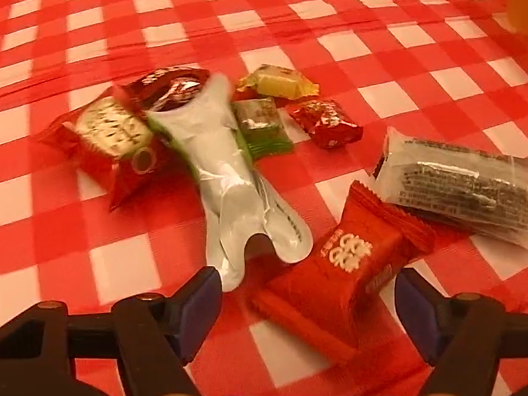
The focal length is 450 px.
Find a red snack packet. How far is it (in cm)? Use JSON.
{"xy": [316, 298], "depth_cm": 15.9}
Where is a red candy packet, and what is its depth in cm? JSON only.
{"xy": [104, 139], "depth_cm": 18.8}
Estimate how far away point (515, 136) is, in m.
0.26
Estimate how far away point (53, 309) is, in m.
0.09
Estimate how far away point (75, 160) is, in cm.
19.6
